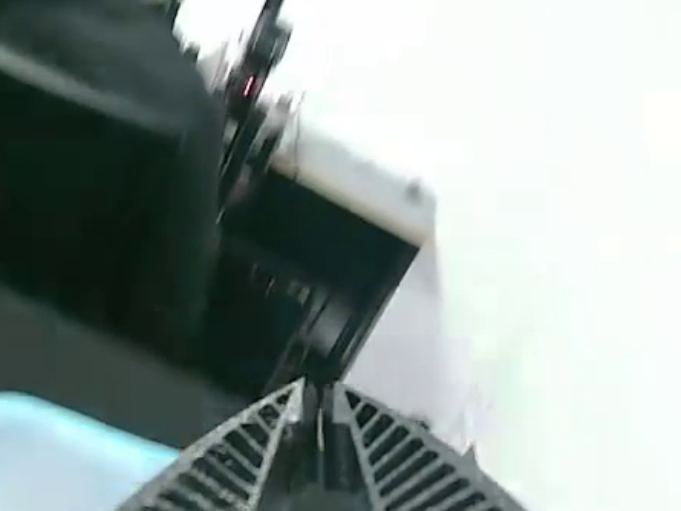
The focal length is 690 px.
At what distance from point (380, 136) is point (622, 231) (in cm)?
73.4

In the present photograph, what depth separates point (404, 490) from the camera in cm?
9.5

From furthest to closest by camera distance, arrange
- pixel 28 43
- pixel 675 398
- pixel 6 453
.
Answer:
pixel 675 398, pixel 28 43, pixel 6 453

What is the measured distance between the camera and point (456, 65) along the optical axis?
1.75 metres

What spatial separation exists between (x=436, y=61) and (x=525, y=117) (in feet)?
0.92

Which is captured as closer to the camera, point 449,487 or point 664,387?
point 449,487

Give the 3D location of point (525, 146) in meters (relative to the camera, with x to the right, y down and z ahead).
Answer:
(0.441, -0.260, 1.647)

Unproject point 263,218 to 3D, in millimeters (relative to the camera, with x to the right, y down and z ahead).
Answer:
(-168, -82, 1533)

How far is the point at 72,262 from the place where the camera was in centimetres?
74.4

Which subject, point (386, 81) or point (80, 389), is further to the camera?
point (386, 81)

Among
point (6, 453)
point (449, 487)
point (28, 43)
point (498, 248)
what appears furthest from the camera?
point (498, 248)

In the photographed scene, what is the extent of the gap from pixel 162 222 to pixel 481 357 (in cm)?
106.9

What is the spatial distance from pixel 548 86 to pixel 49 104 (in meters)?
1.25

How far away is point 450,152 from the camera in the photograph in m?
1.78

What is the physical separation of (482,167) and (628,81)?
393mm

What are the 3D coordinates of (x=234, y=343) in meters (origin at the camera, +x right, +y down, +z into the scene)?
(-0.246, 0.205, 1.617)

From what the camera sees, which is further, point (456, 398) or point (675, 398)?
point (456, 398)

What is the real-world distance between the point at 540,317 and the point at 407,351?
0.44 m

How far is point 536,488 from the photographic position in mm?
1282

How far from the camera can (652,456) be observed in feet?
3.37

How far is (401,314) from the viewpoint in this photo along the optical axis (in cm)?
181.6

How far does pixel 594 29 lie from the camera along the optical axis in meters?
1.55

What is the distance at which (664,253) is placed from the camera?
1.22 m
